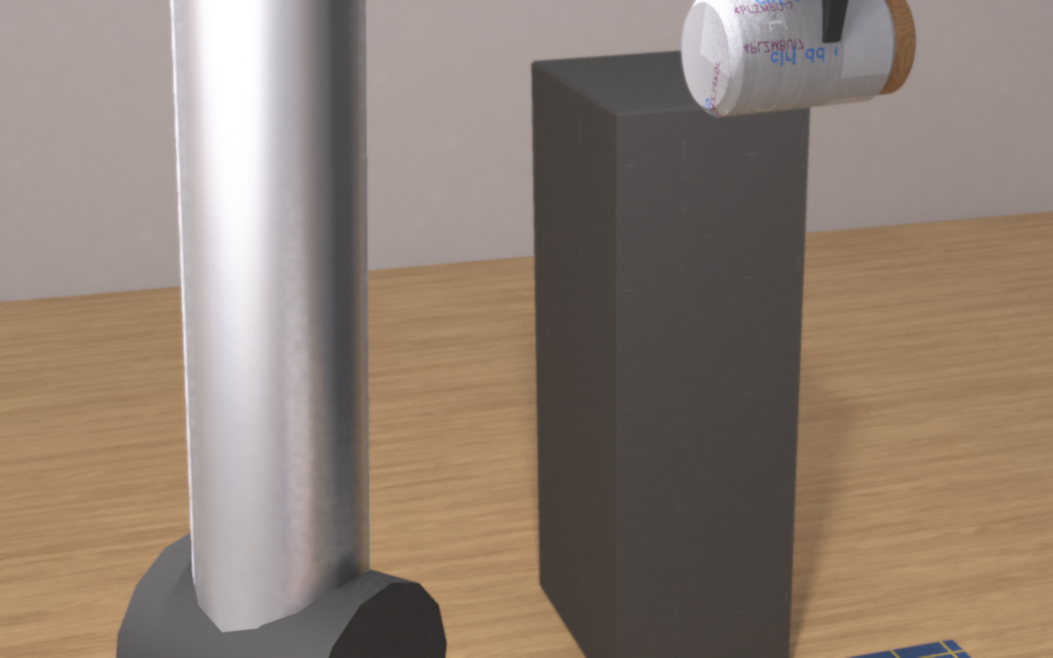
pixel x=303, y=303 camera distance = 0.64 metres.
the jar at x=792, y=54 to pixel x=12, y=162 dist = 2.97 metres.
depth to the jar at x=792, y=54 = 1.04 metres.
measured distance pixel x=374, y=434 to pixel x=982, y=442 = 1.06 metres.
